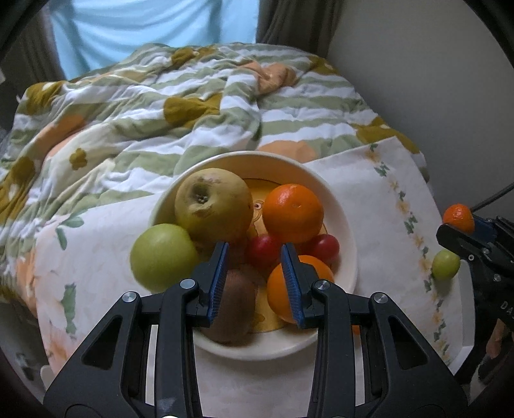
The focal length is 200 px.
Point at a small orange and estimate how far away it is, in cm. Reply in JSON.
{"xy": [291, 209], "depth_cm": 16.6}
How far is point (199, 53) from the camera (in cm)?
72.7
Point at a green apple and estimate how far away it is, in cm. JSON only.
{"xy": [163, 254], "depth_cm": 11.5}
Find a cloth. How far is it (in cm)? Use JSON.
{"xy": [382, 193], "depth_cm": 25.0}
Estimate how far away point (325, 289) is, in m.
0.07
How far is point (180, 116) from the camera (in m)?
0.49
